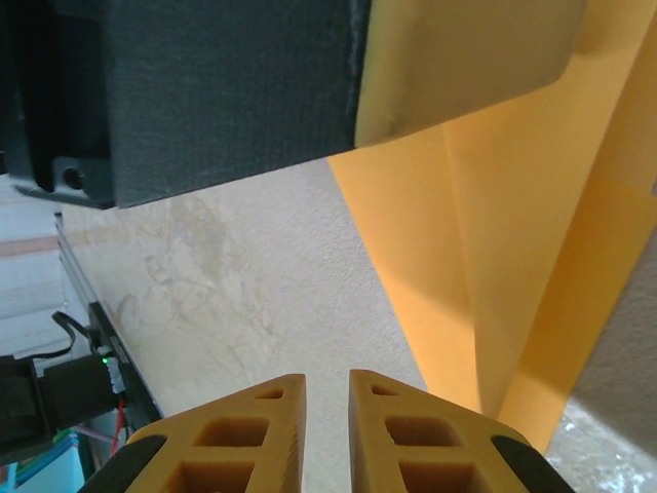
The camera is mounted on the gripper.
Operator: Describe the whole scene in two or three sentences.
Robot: The view looks past two gripper fingers toward a pale, slightly scuffed surface with a folded yellow-orange item lying on it. A large dark block-shaped part with a yellowish end reaches in from the top. At the left edge there is some black equipment with a cable and a small green light.
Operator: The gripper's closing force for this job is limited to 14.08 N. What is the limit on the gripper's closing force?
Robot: The closing force is limited to 14.08 N.
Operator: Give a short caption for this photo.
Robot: Gripper fingers near a folded yellow-orange item
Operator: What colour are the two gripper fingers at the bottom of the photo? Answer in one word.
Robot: Yellow
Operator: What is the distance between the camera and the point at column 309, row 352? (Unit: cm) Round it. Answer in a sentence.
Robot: It's 17 cm away.
